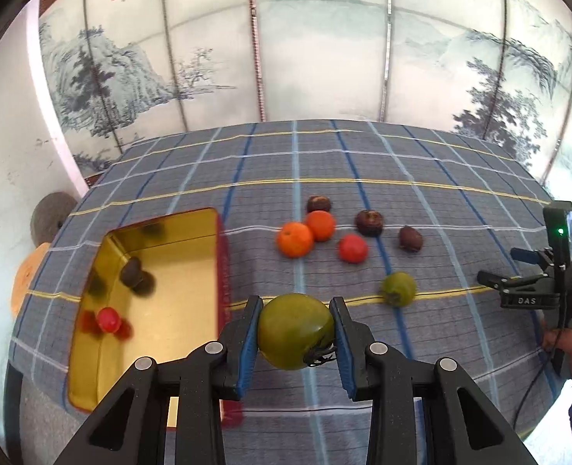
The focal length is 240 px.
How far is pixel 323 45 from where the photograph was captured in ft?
2.18

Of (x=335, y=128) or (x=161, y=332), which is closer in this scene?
(x=161, y=332)

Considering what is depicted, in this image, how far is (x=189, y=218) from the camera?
278 mm

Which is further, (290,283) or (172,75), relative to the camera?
(172,75)

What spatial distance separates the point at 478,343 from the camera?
173 mm

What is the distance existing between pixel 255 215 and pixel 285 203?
4.9 centimetres

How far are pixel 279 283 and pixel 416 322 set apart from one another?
0.15 m

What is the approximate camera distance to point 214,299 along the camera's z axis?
0.798ft

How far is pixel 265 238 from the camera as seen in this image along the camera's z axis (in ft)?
0.99

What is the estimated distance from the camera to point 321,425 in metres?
0.14

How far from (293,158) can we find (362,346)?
1.359ft

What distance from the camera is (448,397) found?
1.72 inches

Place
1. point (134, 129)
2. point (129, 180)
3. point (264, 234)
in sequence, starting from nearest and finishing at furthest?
1. point (264, 234)
2. point (129, 180)
3. point (134, 129)

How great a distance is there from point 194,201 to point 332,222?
0.23 meters

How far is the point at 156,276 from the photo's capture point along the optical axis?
268mm

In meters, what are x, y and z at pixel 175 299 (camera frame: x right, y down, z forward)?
(-0.128, 0.076, 0.245)

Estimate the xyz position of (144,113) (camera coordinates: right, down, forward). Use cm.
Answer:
(-77.4, -65.3, 101.1)

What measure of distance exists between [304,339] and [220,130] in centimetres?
62.8

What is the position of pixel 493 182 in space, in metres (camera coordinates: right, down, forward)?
(0.477, -0.123, 0.385)

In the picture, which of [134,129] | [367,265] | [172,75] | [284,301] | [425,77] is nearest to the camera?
[284,301]

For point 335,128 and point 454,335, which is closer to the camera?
point 454,335

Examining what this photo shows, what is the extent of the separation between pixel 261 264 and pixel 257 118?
82.8cm

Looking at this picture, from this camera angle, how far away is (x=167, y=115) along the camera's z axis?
103.6 cm
